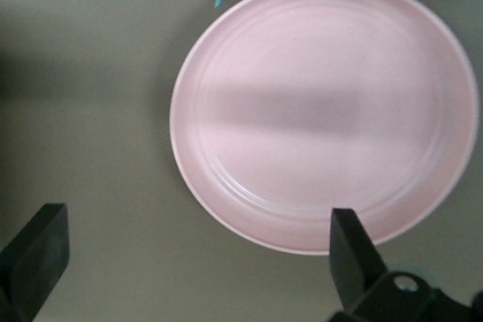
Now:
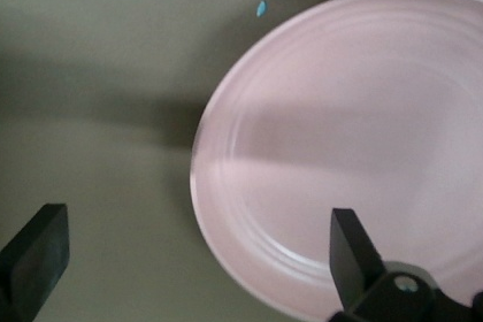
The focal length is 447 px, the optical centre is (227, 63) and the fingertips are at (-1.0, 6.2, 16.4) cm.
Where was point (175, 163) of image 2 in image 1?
[161, 130]
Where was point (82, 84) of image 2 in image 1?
[88, 69]
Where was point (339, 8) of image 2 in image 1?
out of view
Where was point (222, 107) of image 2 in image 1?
[190, 82]
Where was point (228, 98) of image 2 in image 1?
[194, 73]
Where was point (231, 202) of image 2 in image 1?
[207, 158]
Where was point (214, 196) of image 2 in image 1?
[192, 152]
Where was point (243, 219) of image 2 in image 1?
[217, 169]
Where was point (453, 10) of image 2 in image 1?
out of view
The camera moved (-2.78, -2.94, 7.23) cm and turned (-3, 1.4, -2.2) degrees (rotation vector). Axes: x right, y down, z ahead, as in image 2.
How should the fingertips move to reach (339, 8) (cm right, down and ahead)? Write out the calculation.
Match in image 1: out of view, so can't triangulate
Depth ~ 20.4 cm
Right of the camera = (x - centre x) * depth / focal length = (339 - 227) * 20.4 / 447 = 5.1 cm
Down from the camera = (y - centre y) * depth / focal length = (8 - 63) * 20.4 / 447 = -2.5 cm
Offset = (right, down, depth) - fingertips = (5.1, -2.5, 20.4) - (-1.0, 6.2, 16.4) = (6.1, -8.7, 4.0) cm
Is that point where the fingertips would close? no
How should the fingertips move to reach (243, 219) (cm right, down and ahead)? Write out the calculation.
Match in image 1: (217, 169)
Lens distortion: small
With the camera's turn undone = (217, 169) rotated by (3, -1.4, 2.2) degrees = (203, 144)
Disparity in y = 144 - 219 = -75 px
Pixels from centre = 144 - 63 = 81 px
Depth = (focal length * move down - pixels from centre * move ahead) / disparity = (447 * (-2.94) - 81 * 7.23) / (-75) = (-1314.18 - 585.63) / (-75) = -1899.81 / (-75) = 25.3 cm
Right of the camera = (x - centre x) * depth / focal length = (243 - 227) * 25.3 / 447 = 0.9 cm
Down from the camera = (y - centre y) * depth / focal length = (219 - 63) * 25.3 / 447 = 8.8 cm
Offset = (right, down, depth) - fingertips = (0.9, 8.8, 25.3) - (-1.0, 6.2, 16.4) = (1.9, 2.6, 8.9) cm
Is that point where the fingertips would close? no
